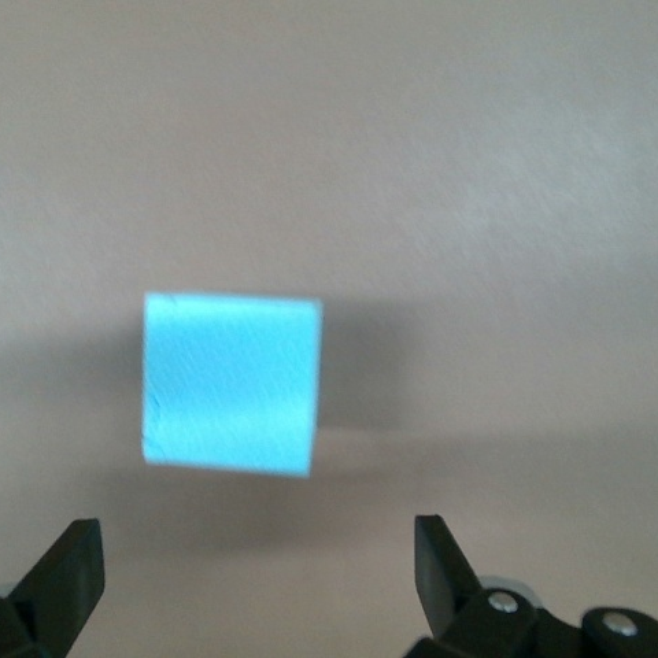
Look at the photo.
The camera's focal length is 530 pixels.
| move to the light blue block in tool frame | 1.0 cm left, 4.7 cm up, 1.9 cm forward |
